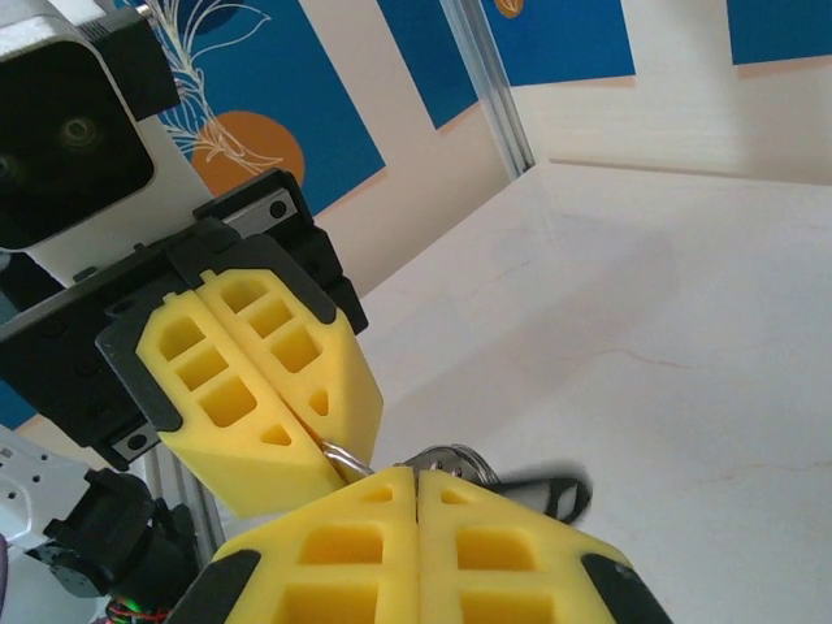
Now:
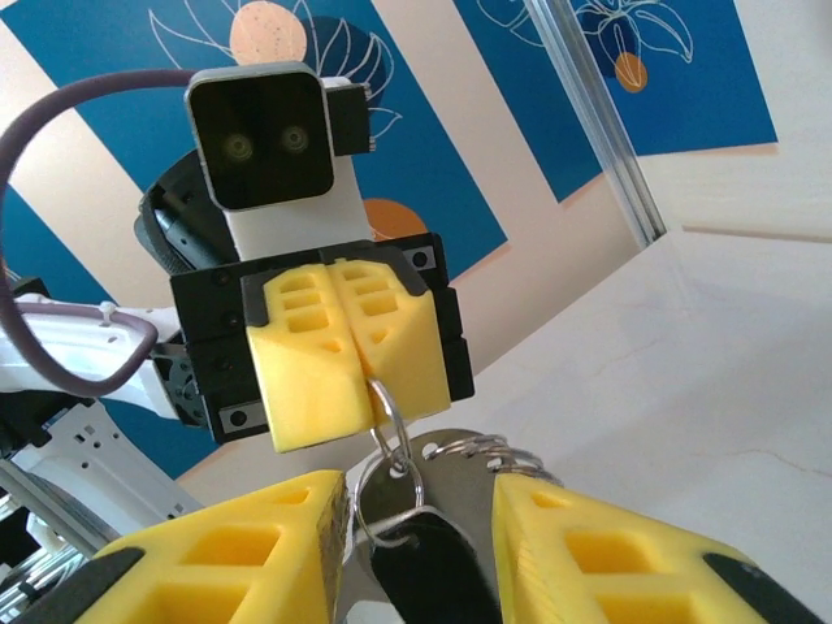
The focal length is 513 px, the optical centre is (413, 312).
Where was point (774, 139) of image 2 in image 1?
[632, 72]
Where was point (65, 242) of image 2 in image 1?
out of view
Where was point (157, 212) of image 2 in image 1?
moved
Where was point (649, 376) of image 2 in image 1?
[521, 293]
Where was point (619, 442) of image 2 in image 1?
[495, 354]
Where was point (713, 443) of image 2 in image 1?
[577, 348]
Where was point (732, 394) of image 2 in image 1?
[593, 304]
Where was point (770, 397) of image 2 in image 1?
[624, 304]
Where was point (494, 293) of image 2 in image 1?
[372, 220]
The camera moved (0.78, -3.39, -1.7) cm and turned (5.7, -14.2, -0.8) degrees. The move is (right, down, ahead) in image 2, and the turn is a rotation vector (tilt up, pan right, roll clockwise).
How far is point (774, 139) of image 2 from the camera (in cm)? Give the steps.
Same point in image 1: (632, 72)
Lens distortion: small
With the camera's turn undone = (632, 72) rotated by (-5.7, 14.2, 0.8) degrees = (793, 105)
Shift in y = 105 - 139 = -34 px
Pixels from centre = 105 - 312 = -207 px
Depth = (focal length * move down - pixels from centre * move ahead) / shift = (513 * (-3.39) - (-207) * (-1.7)) / (-34) = (-1739.07 - 351.9) / (-34) = -2090.97 / (-34) = 61.5 cm
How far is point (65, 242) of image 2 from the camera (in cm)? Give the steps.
Same point in image 1: out of view, so can't triangulate
Estimated depth ≈ 68.0 cm
